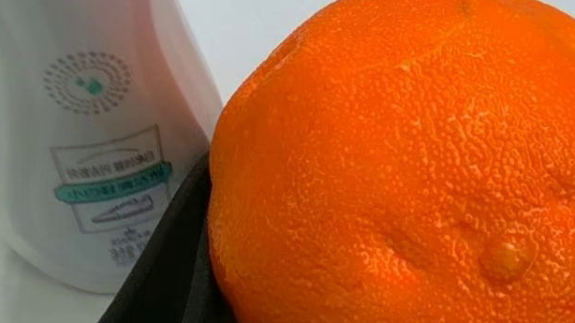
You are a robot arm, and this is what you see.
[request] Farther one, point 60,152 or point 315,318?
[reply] Point 60,152 lies farther out.
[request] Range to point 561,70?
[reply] About 0.080 m.
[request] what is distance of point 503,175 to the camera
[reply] It's 0.073 m away.
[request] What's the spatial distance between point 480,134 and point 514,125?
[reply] Straight line: 0.005 m.
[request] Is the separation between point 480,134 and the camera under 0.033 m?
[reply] no
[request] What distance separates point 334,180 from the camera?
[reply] 0.078 m, roughly.
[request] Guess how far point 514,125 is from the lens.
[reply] Roughly 0.074 m from the viewpoint.
